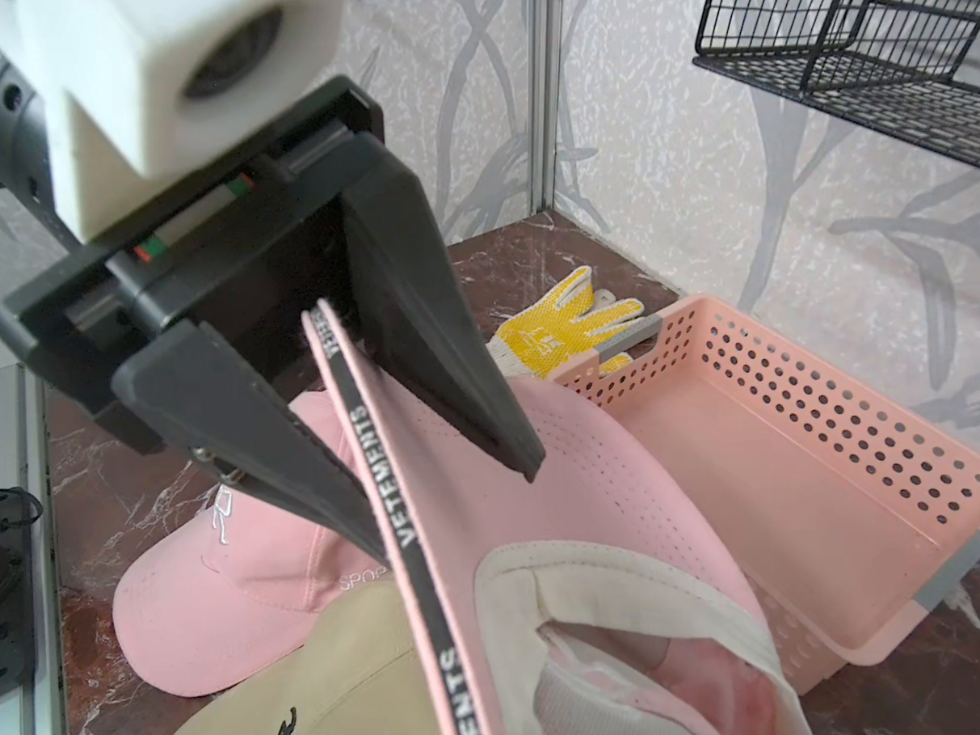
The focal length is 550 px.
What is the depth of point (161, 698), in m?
0.40
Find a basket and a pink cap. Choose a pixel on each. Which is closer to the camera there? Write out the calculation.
Basket: pixel (853, 509), depth ~ 46.4 cm
Pink cap: pixel (223, 596), depth ~ 40.1 cm
Compare the depths: 40.1 < 46.4
Closer: pink cap
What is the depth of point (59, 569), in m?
0.47
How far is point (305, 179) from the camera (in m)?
0.13
